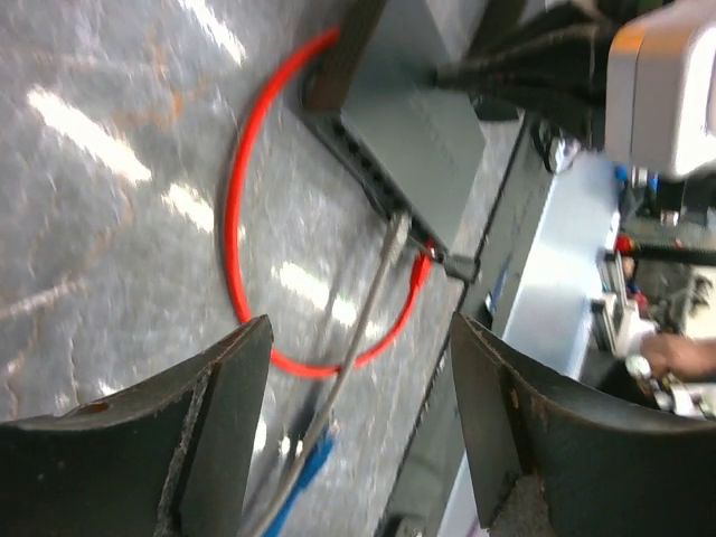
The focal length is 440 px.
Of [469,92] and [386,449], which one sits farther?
[386,449]

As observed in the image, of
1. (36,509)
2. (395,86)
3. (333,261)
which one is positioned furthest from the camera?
(333,261)

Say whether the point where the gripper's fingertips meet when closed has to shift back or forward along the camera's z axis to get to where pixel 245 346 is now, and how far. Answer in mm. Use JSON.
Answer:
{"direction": "back", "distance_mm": 33}

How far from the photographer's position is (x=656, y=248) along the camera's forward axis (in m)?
3.920

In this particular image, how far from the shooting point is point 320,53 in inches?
9.27

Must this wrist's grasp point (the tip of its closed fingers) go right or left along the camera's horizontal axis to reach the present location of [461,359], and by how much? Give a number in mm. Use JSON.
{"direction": "right", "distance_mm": 31}

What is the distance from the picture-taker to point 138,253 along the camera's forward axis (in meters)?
0.177

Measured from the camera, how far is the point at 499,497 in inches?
3.82

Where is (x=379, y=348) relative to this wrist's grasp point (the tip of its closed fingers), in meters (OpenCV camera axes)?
(0.012, 0.034, 0.145)

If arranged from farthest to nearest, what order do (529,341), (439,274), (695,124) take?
(529,341) → (439,274) → (695,124)

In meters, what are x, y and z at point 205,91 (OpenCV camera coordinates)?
(-0.069, -0.078, 0.189)

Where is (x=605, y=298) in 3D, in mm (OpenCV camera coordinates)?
(492, 57, 885)

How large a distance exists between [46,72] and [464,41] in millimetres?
304

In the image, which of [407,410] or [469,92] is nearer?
[469,92]

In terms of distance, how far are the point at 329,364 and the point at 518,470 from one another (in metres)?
0.202

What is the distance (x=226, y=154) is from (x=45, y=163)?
0.072m

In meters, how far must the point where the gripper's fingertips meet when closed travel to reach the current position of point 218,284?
0.090

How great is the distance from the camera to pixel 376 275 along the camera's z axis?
27.8 centimetres

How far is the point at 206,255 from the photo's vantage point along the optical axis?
20.1 centimetres

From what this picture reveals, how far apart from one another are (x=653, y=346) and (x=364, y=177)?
956mm

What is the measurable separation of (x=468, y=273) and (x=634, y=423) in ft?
0.912

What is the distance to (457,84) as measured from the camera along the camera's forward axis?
25.5 centimetres

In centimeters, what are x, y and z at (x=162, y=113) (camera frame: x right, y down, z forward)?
(-8.2, -6.4, 17.6)

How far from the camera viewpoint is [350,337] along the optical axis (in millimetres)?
291

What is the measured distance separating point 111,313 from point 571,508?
0.170m

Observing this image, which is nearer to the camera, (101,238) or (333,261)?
(101,238)

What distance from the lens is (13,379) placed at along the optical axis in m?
0.150
